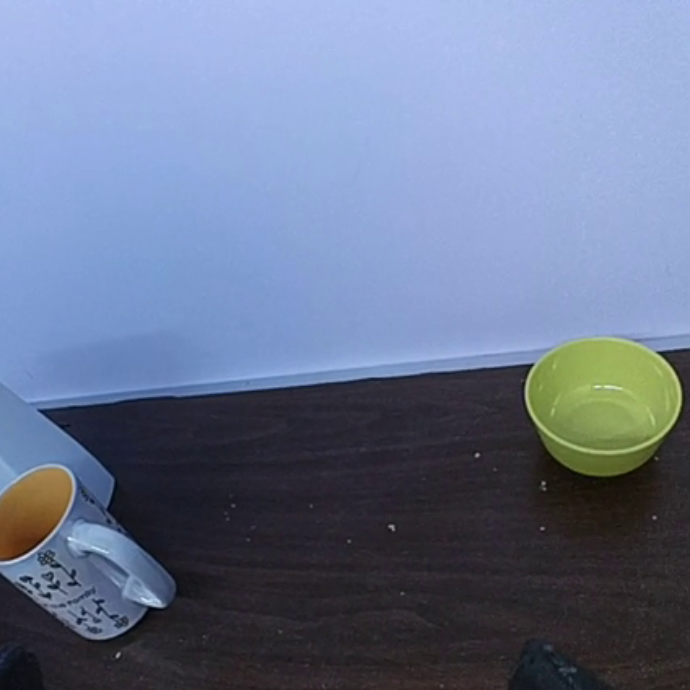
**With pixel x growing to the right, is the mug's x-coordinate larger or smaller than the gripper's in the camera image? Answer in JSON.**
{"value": "smaller"}

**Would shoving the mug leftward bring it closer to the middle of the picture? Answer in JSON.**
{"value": "no"}

